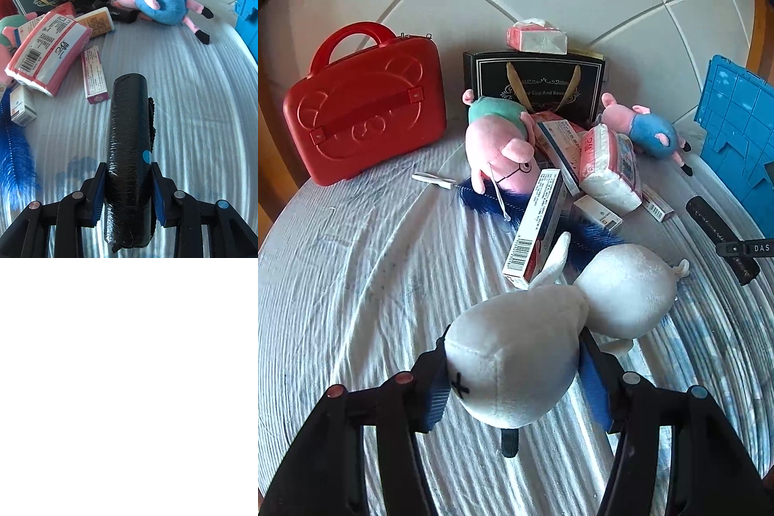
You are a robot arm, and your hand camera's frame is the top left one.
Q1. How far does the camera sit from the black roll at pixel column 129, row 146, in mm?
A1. 111

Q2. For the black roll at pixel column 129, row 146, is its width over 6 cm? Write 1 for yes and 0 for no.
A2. 0

